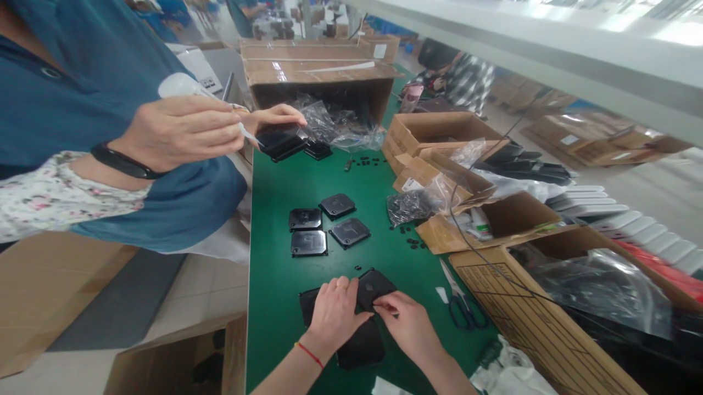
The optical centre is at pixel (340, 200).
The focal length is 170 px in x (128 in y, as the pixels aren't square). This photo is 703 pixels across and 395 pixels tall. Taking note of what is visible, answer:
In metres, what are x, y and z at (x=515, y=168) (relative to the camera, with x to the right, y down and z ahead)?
(0.652, -0.158, 0.651)

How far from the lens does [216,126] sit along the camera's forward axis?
7.16 inches

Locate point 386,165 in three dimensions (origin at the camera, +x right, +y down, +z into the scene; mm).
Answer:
(185, -187, 702)

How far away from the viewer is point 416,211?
477mm

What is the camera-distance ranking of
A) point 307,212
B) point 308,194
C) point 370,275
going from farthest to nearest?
point 308,194 → point 307,212 → point 370,275

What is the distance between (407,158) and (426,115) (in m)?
0.311

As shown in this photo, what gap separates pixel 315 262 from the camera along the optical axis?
449 mm

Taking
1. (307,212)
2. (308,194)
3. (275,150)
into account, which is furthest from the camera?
(308,194)

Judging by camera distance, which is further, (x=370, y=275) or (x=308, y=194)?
(x=308, y=194)

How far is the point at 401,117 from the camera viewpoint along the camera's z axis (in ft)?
2.048

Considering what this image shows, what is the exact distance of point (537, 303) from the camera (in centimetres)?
28.5

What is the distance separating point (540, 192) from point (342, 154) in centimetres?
63.3

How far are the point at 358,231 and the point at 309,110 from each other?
65.9cm

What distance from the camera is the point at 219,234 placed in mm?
556

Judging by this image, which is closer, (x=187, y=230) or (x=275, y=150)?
(x=275, y=150)

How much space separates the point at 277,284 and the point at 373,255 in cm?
25.1

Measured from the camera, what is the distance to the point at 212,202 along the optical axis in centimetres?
44.5

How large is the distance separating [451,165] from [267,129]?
0.474 m

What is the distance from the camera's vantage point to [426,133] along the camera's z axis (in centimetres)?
70.5

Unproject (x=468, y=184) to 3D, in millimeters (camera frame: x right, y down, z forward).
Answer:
(350, -59, 478)

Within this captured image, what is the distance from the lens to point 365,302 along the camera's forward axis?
1.228 ft

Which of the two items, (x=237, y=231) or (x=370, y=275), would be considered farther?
(x=237, y=231)

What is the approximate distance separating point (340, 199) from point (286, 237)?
21.3 centimetres
